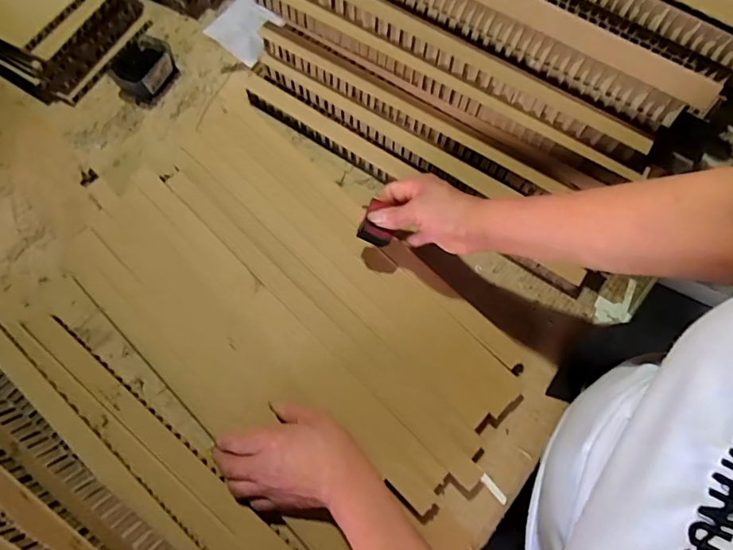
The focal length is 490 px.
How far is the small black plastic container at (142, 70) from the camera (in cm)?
67.4
